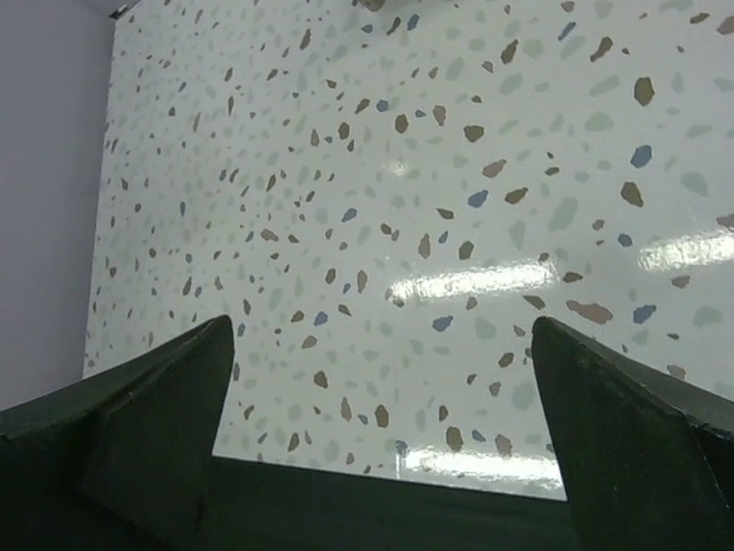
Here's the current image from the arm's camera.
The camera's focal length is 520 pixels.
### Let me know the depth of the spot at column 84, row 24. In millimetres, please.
I'd say 929 mm.

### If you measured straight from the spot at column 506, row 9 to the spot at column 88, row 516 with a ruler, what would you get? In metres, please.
Around 0.448 m, point to point.

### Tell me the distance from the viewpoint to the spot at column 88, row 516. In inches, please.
Close to 3.2 in.

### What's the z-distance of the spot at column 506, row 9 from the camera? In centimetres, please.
Somewhere near 41.5 cm.

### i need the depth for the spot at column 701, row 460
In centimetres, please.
Around 6.9 cm.

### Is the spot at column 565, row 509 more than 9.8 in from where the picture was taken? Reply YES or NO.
YES

